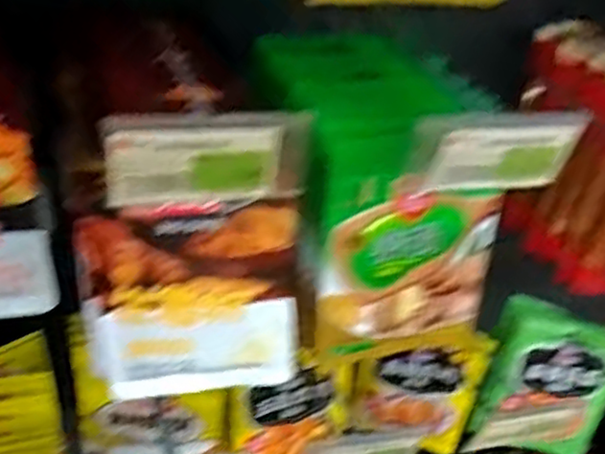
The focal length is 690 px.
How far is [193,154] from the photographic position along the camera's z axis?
0.347 metres

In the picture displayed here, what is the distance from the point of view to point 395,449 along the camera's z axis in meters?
0.520

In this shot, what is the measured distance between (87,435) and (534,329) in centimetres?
46.7

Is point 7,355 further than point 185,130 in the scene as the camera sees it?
Yes

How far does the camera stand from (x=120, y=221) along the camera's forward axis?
41.7 cm

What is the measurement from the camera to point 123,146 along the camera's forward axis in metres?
0.330

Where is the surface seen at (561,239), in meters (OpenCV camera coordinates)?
(0.255, 0.018, 0.705)

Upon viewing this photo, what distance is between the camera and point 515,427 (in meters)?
0.554

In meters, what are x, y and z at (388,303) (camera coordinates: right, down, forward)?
(0.064, 0.060, 0.519)

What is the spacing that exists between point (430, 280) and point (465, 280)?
0.033 metres

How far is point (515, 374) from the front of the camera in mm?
739

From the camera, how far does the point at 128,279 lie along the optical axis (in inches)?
16.99

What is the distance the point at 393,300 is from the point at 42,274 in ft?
0.875

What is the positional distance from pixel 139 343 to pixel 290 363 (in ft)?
0.356

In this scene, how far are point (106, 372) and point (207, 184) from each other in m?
0.171

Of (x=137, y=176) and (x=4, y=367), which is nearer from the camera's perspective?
(x=137, y=176)

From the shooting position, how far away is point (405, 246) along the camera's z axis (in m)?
0.508

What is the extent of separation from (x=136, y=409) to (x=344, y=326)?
212 millimetres

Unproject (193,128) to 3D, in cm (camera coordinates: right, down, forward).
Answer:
(-5.2, -4.4, 33.8)

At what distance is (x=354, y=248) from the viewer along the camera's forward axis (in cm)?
49.3
